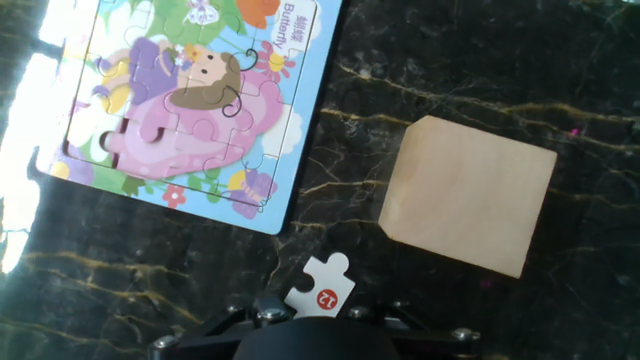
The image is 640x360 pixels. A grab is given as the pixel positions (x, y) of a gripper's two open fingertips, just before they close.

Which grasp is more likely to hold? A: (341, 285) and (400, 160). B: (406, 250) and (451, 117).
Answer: B

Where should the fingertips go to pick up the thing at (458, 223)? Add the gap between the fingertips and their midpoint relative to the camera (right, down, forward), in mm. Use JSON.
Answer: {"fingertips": [[446, 105], [477, 278]], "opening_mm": 89, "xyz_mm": [70, 8, 229]}

